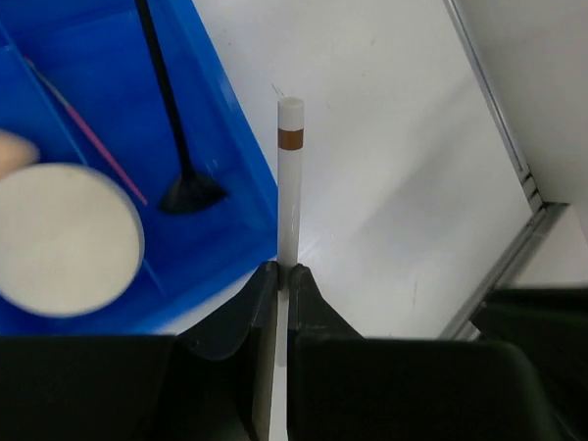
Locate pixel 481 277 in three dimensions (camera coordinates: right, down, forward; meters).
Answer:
(0.239, 0.073, 0.483)

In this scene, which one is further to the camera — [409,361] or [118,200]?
[118,200]

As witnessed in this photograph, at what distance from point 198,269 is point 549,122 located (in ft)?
1.58

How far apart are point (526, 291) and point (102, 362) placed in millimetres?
237

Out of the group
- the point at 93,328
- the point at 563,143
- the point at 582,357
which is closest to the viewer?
the point at 582,357

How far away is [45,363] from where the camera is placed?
3.3 cm

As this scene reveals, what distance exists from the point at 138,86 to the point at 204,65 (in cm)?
8.2

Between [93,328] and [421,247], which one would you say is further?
[421,247]

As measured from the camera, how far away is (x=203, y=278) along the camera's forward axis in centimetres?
24.0

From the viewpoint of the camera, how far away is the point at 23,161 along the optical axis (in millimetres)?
221

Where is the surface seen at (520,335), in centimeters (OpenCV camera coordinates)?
(11.8, 6.0, 19.5)

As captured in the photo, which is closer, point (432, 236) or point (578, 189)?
point (432, 236)

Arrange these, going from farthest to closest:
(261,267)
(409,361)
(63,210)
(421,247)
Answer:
(421,247) > (63,210) > (261,267) > (409,361)

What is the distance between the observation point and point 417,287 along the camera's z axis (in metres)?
0.43

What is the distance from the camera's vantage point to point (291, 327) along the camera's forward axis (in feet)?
0.28

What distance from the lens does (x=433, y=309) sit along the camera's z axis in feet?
1.46

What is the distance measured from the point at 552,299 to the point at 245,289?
181mm

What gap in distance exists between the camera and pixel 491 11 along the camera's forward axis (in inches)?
17.65

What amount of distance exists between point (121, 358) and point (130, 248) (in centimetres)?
20.2

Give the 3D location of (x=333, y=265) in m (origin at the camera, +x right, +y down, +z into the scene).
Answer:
(0.039, 0.044, 0.375)

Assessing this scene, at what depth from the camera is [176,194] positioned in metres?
0.29

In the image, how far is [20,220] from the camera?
0.21 m

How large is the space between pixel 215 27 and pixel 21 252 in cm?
21.4
